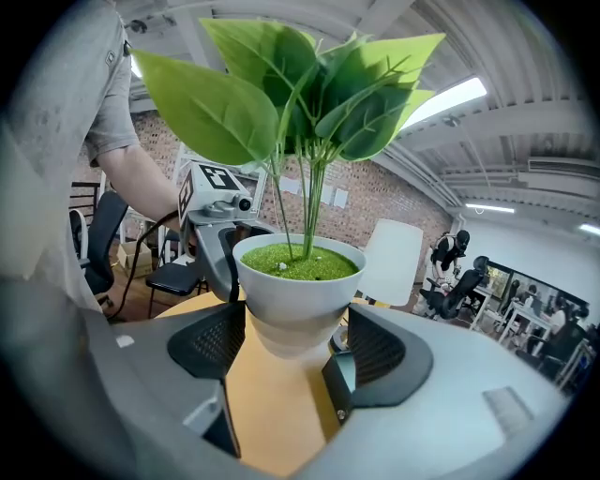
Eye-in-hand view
Operator: What's the depth to point <271, 201>?
Robot: Approx. 2.14 meters
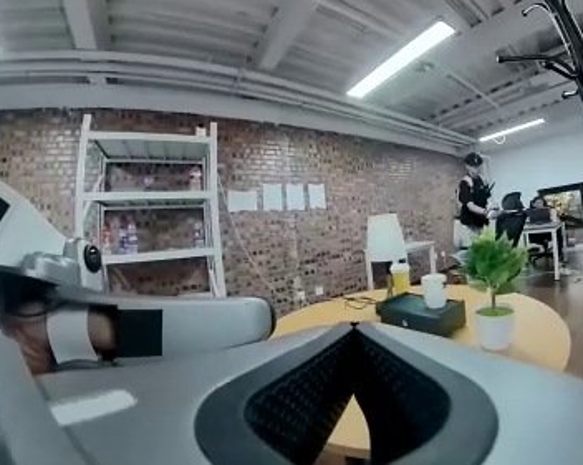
Operator: What's the depth to point <325, 212>?
Robot: Approx. 3.15 meters
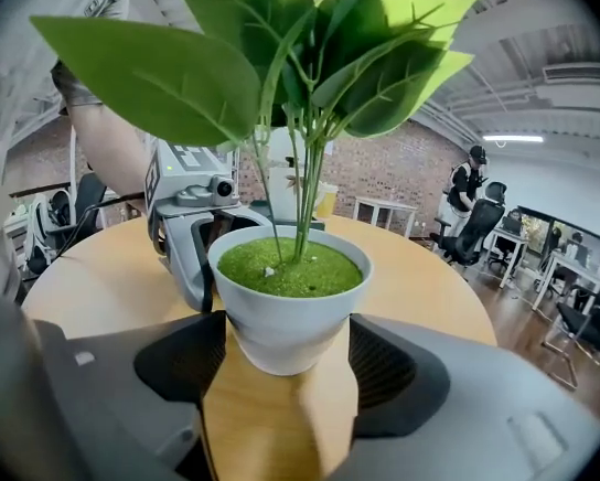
Operator: What's the depth to point <248, 203>?
Robot: Approx. 2.41 meters
